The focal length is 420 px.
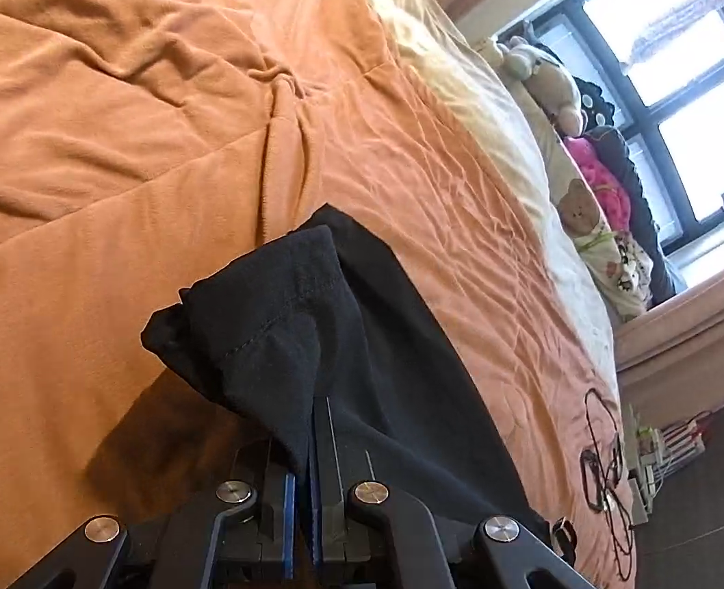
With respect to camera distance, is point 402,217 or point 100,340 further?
point 402,217

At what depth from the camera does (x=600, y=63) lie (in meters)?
1.657

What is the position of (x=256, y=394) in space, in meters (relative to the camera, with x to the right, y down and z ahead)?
(-0.026, 0.025, 0.102)

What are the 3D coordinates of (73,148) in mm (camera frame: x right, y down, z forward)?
(-154, -81, 180)

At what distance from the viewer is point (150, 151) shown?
22.1 cm

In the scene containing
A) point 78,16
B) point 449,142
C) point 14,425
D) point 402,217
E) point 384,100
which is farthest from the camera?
point 449,142

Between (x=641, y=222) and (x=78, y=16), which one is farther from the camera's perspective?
(x=641, y=222)

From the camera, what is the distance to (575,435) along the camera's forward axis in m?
0.566

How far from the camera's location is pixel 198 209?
0.754 ft

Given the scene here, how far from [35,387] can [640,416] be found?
1.880 meters

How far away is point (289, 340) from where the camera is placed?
121 millimetres

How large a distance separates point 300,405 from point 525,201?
0.737 meters

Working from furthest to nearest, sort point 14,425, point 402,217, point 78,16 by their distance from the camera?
point 402,217, point 78,16, point 14,425

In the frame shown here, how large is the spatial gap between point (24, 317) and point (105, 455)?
0.221ft

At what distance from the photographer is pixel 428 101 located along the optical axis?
0.637 metres

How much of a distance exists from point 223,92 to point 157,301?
0.591 ft

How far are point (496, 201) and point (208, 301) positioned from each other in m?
0.633

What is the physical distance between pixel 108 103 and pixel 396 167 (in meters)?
0.320

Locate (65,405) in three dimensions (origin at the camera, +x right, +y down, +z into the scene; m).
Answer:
(-0.116, 0.045, 0.133)

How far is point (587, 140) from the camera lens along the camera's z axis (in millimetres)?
1438

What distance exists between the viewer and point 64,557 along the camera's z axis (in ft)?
0.159

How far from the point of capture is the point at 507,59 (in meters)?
1.144

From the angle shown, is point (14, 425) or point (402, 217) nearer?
point (14, 425)
